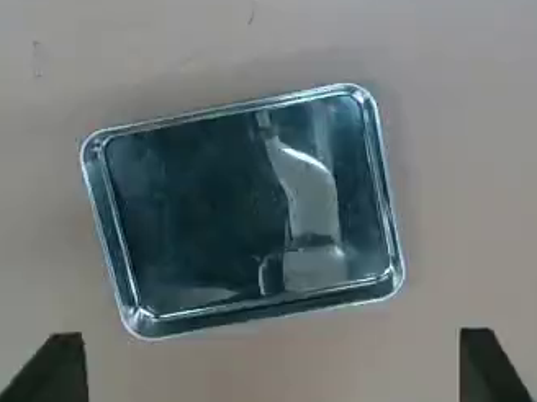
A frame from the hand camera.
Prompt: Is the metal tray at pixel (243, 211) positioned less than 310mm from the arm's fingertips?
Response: no

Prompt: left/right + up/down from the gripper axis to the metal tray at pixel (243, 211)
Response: left by 57mm; down by 85mm

